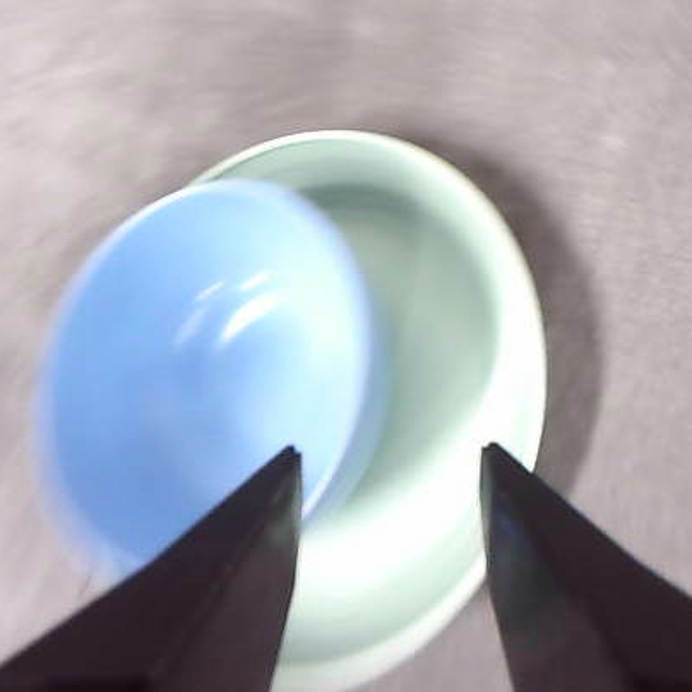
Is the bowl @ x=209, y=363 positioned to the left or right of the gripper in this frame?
left

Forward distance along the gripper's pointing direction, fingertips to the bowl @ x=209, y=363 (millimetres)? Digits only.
172

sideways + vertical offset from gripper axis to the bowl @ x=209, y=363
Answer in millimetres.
left by 71; down by 69

